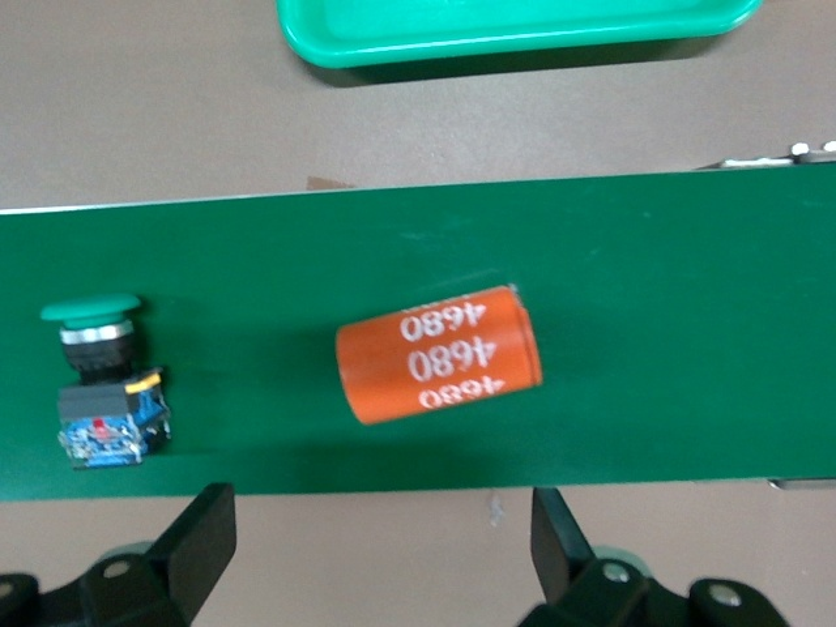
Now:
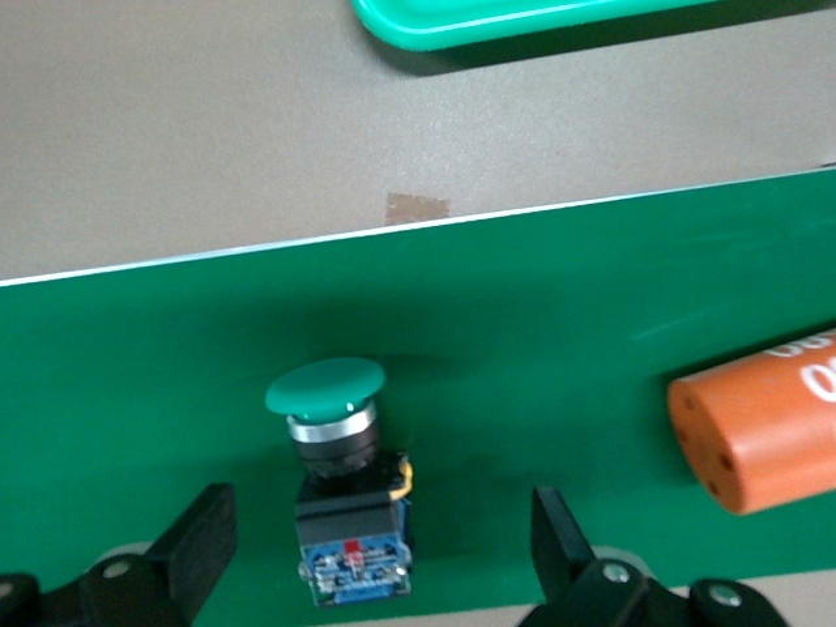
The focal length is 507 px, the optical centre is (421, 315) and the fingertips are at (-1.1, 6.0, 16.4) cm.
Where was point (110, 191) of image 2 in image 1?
[93, 157]
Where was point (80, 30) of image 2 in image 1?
[82, 32]
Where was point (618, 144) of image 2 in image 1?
[489, 150]
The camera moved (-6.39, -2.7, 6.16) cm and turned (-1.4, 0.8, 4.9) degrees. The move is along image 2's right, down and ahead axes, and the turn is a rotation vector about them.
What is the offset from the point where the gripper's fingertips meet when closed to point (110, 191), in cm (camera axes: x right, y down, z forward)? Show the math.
Match in image 1: (93, 157)
Lens distortion: small
With the camera's turn undone = (93, 157) rotated by (1.4, -0.8, -4.9) degrees = (67, 171)
Shift in x = 67 − 110 = -43 px
Pixels from centre = 67 − 421 = -354 px
Depth = (focal length × move right − pixels from centre × move ahead) ÷ shift = (507 × (-6.39) − (-354) × 6.16) ÷ (-43) = (-3239.73 − (-2180.64)) ÷ (-43) = -1059.09 ÷ (-43) = 24.6 cm
Right of the camera ≈ -15.2 cm
Down from the camera ≈ -6.1 cm
Offset = (right, down, depth) − fingertips = (-15.2, -6.1, 24.6) − (-1.1, 6.0, 16.4) = (-14.1, -12.1, 8.2) cm
Between the fingers? no
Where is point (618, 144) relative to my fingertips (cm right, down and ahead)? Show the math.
Match in image 1: (489, 150)
Lens distortion: small
With the camera's turn undone = (489, 150) rotated by (1.4, -0.8, -4.9) degrees = (467, 132)
Shift in x = 467 − 618 = -151 px
Pixels from centre = 467 − 421 = 46 px
Depth = (focal length × move right − pixels from centre × move ahead) ÷ shift = (507 × (-6.39) − 46 × 6.16) ÷ (-151) = (-3239.73 − 283.36) ÷ (-151) = -3523.09 ÷ (-151) = 23.3 cm
Right of the camera = (x − centre x) × depth ÷ focal length = (618 − 421) × 23.3 ÷ 507 = 9.1 cm
Down from the camera = (y − centre y) × depth ÷ focal length = (144 − 315) × 23.3 ÷ 507 = -7.9 cm
Offset = (right, down, depth) − fingertips = (9.1, -7.9, 23.3) − (-1.1, 6.0, 16.4) = (10.2, -13.9, 6.9) cm
Between the fingers? no
